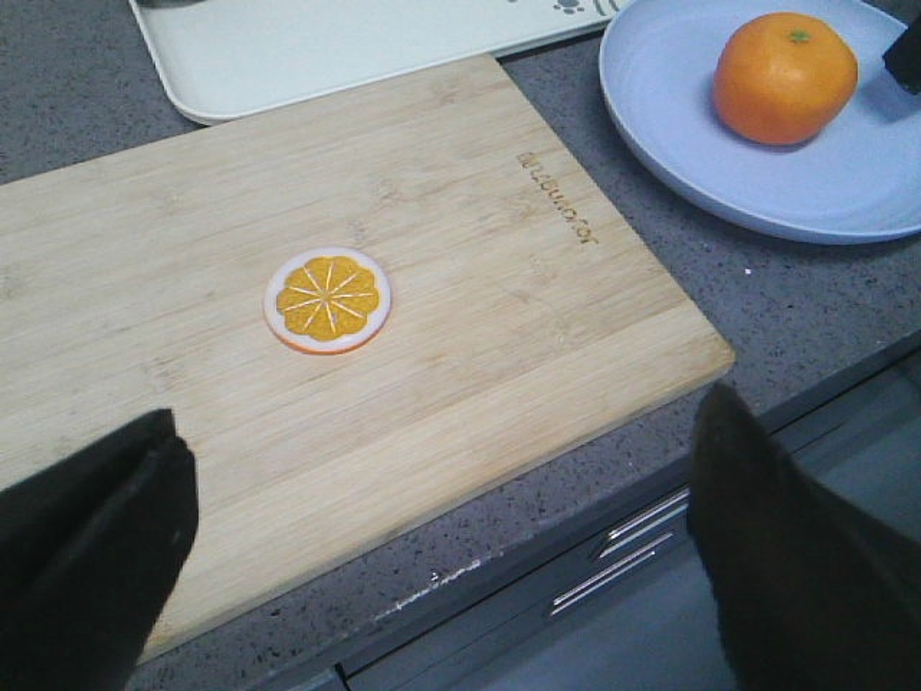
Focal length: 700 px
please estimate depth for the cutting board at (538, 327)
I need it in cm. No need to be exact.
33 cm
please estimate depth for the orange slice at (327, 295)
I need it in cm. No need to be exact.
32 cm
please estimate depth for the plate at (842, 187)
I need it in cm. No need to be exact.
40 cm
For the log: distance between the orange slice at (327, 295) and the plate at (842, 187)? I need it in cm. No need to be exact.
30 cm
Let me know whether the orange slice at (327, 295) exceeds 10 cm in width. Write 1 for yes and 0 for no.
0
